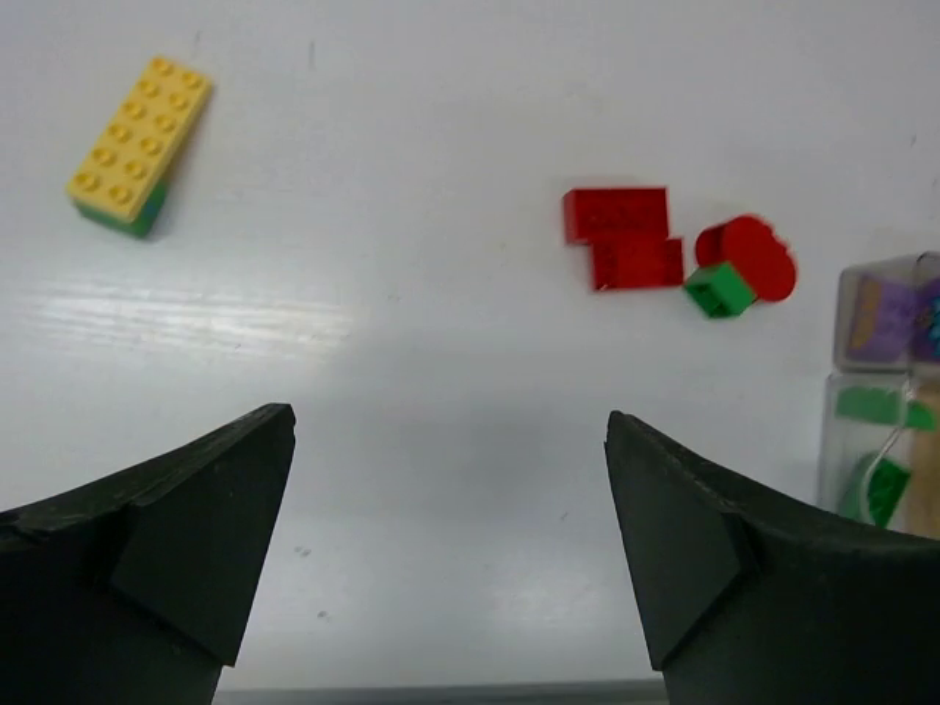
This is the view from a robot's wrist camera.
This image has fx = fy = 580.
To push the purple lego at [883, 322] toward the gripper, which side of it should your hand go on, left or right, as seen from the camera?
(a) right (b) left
a

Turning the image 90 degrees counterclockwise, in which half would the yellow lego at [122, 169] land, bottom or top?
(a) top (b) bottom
b

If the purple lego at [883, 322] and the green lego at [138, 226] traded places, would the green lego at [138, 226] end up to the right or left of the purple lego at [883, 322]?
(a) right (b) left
a

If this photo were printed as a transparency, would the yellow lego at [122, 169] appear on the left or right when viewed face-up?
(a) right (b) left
b

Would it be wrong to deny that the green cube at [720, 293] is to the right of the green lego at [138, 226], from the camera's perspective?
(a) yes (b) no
a

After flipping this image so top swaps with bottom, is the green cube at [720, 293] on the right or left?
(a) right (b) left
a

